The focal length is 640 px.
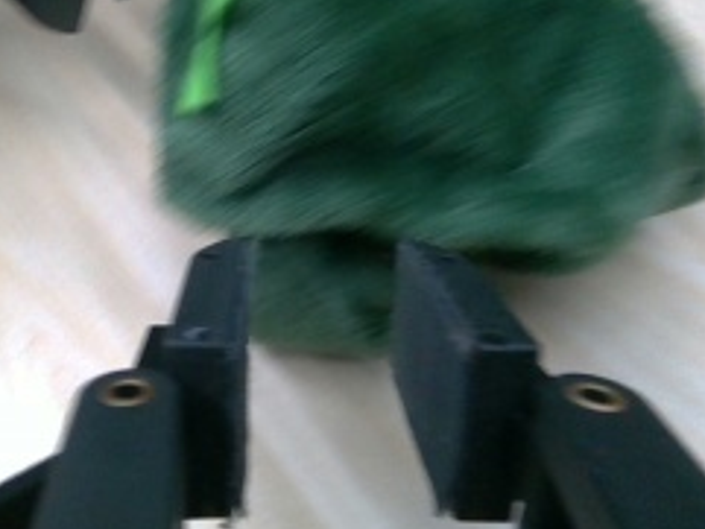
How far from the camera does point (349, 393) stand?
17.1 centimetres

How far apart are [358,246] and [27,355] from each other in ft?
0.339

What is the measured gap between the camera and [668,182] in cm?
16.4

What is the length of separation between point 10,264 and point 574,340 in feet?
0.562

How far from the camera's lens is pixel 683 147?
0.165m

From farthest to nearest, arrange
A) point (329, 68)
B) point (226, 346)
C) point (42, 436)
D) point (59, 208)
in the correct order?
point (59, 208) > point (42, 436) > point (329, 68) > point (226, 346)

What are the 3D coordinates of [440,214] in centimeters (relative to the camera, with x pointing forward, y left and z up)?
(14.4, -1.9, 1.1)

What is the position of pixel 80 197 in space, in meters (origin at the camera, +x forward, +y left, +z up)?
(0.210, 0.095, 0.023)

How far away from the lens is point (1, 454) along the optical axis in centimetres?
16.0

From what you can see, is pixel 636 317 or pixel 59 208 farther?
pixel 59 208

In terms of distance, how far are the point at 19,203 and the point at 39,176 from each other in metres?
0.013

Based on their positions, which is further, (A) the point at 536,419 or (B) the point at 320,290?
(B) the point at 320,290

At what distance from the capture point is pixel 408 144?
0.484ft

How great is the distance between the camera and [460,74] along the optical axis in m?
0.149

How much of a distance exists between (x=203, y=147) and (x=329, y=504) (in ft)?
0.294

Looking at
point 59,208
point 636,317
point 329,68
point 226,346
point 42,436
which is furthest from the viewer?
point 59,208

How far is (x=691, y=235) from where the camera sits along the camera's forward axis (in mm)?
199

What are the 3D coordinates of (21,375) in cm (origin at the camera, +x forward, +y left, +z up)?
(17.2, 9.5, -3.2)

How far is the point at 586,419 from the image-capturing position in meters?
0.068

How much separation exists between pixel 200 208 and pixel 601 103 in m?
0.096

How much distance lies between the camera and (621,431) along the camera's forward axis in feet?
0.221

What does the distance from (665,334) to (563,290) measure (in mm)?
27

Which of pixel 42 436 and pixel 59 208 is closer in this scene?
pixel 42 436
